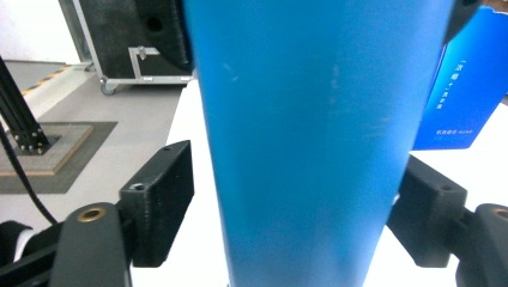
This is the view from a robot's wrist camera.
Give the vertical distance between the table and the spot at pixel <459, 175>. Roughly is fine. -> 0.00 m
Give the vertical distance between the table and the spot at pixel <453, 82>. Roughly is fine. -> 0.09 m
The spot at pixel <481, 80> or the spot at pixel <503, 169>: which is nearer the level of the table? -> the spot at pixel <503, 169>
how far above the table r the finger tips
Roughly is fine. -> 0.12 m
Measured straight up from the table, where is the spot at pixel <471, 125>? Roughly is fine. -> 0.04 m
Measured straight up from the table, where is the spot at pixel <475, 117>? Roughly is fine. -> 0.05 m
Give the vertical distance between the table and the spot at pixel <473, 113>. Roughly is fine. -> 0.05 m
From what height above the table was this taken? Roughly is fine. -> 0.19 m
